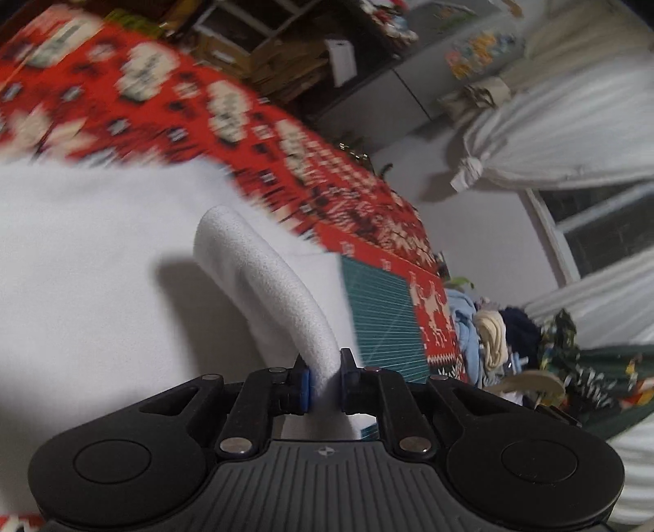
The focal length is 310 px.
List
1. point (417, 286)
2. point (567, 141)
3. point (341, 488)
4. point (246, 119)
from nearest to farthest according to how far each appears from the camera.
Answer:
1. point (341, 488)
2. point (246, 119)
3. point (417, 286)
4. point (567, 141)

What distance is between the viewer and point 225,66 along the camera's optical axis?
117.3 cm

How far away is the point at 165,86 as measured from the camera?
26.1cm

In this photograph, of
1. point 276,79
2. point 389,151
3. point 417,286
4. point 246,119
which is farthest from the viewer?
point 389,151

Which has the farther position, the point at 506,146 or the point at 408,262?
the point at 506,146

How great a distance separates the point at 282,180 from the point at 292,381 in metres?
0.330

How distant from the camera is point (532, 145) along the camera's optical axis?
1189 millimetres

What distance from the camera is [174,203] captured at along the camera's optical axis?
0.706ft

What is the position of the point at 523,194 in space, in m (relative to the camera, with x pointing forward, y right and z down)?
(1.318, 1.036, -0.479)

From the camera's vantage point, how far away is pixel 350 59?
1.300 meters

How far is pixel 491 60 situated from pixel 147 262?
1925 millimetres

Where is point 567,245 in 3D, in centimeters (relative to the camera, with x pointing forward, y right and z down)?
(120.2, 123.9, -20.6)

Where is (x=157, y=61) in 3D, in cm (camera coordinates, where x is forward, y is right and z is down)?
(25.9, -21.2, -27.9)

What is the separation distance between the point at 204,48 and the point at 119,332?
63.05 inches

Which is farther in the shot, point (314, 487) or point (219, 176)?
point (219, 176)

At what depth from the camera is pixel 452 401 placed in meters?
0.077

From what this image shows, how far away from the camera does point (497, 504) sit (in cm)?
3.8

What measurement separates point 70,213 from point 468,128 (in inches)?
75.70

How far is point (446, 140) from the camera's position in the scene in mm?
1653

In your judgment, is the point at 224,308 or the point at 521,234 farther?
the point at 521,234

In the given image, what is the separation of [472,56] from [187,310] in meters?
1.848

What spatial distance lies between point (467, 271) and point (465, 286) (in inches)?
5.02

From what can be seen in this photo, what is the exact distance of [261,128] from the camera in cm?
38.8
